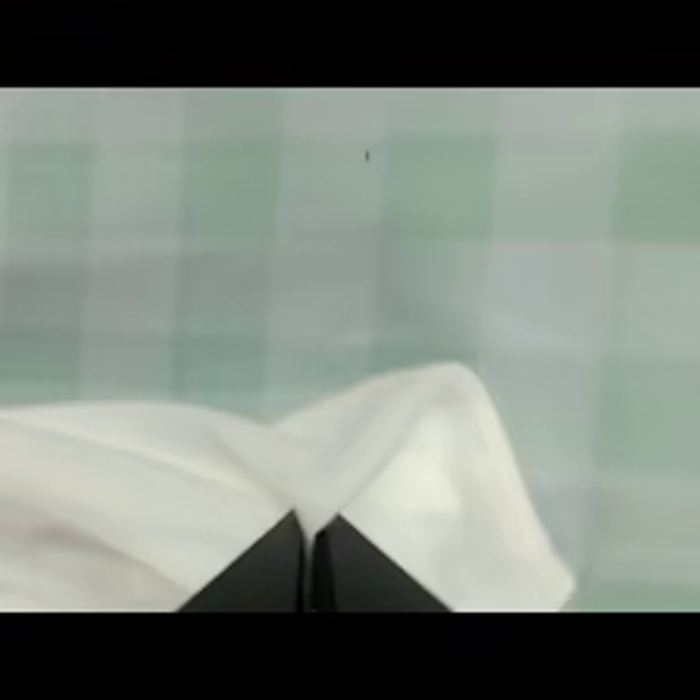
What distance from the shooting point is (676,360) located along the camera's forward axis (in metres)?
0.237

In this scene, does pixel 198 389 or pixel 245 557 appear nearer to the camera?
pixel 245 557

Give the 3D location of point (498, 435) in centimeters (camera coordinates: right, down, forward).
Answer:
(6.9, 1.7, 25.2)

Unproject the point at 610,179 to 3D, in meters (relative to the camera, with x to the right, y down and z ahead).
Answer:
(0.102, -0.070, 0.239)

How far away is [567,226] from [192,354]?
0.475 feet

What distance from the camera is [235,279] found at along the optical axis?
27.5 cm

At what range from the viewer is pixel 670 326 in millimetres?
237

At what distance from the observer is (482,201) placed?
25.0 cm

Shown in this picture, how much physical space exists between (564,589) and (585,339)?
0.088 m

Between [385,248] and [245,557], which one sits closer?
[245,557]

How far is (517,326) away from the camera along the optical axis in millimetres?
250

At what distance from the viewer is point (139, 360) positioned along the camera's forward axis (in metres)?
0.288

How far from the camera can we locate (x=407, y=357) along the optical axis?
260mm

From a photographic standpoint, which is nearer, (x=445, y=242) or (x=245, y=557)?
(x=245, y=557)

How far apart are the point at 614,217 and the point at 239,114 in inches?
5.49

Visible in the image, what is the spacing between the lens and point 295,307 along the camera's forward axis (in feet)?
0.886

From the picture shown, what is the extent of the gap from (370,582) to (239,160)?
0.183m

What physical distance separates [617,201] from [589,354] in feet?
0.169

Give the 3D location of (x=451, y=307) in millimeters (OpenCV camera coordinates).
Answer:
(53, -29, 255)

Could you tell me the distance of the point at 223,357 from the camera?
0.279 m

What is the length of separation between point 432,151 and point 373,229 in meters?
0.034
